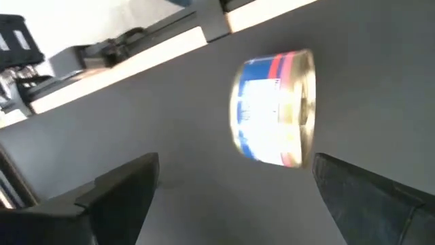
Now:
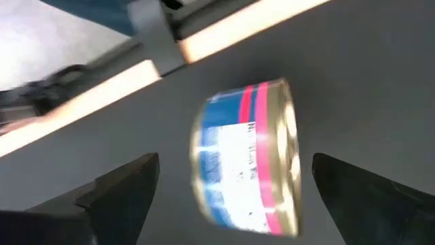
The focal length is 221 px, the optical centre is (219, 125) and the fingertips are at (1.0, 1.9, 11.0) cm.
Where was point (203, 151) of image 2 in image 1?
[240, 99]
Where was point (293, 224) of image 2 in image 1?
[299, 157]
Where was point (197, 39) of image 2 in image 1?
[240, 11]
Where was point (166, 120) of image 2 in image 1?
[209, 78]
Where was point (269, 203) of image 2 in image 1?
[283, 146]
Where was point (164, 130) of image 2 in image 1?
[207, 86]
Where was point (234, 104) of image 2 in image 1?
[265, 67]
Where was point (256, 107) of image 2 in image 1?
[281, 71]
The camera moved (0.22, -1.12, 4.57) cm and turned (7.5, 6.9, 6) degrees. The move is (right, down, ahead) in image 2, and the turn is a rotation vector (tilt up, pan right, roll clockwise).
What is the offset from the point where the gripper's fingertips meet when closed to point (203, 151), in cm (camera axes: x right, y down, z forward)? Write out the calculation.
In image 1: (240, 99)
Lens distortion: small
With the camera's turn undone = (240, 99) rotated by (-7.5, -6.9, -6) degrees = (212, 127)
Parallax in y = 127 - 151 = -24 px
Pixels from centre = 127 - 125 = 2 px
Depth = (focal length × move down - pixels from centre × move ahead) / parallax = (221 × (-1.12) - 2 × 4.57) / (-24) = (-247.52 - 9.14) / (-24) = -256.66 / (-24) = 10.7 cm
Right of the camera = (x - centre x) × depth / focal length = (203 - 219) × 10.7 / 221 = -0.8 cm
Down from the camera = (y - centre y) × depth / focal length = (151 - 125) × 10.7 / 221 = 1.3 cm
Offset = (right, down, depth) - fingertips = (-0.8, 1.3, 10.7) - (1.0, 1.9, 11.0) = (-1.8, -0.6, -0.3) cm
Between the fingers? yes
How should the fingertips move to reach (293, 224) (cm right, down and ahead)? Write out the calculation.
In image 1: (299, 157)
Lens distortion: small
With the camera's turn undone = (299, 157) rotated by (-7.5, -6.9, -6) degrees = (276, 178)
Parallax in y = 178 - 224 = -46 px
Pixels from centre = 178 - 125 = 53 px
Depth = (focal length × move down - pixels from centre × move ahead) / parallax = (221 × (-1.12) - 53 × 4.57) / (-46) = (-247.52 - 242.21) / (-46) = -489.73 / (-46) = 10.6 cm
Right of the camera = (x - centre x) × depth / focal length = (293 - 219) × 10.6 / 221 = 3.5 cm
Down from the camera = (y - centre y) × depth / focal length = (224 - 125) × 10.6 / 221 = 4.7 cm
Offset = (right, down, depth) - fingertips = (3.5, 4.7, 10.6) - (1.0, 1.9, 11.0) = (2.5, 2.8, -0.4) cm
Between the fingers? no
